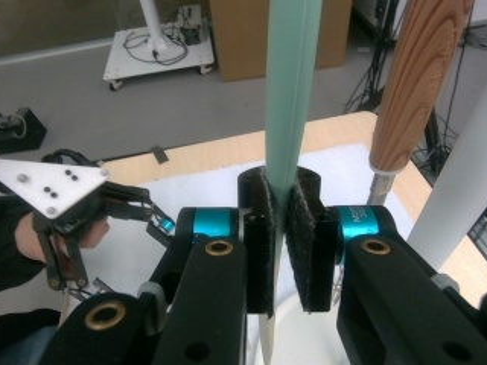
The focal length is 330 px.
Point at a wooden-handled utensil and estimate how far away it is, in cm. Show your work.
Position in the image: (419, 84)
Edges: (384, 90), (432, 106)
Apparent size = sqrt((432 - 384)^2 + (106 - 90)^2) = 51 px
Real size ≈ 2.0 cm
Distance from the camera = focal length * real size / apparent size = 330 * 2.0 / 51 = 12.9 cm
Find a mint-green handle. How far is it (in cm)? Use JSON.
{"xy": [291, 92], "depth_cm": 7.9}
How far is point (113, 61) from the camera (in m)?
2.064
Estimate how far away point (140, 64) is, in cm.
200.0
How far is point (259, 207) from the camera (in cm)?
8.4
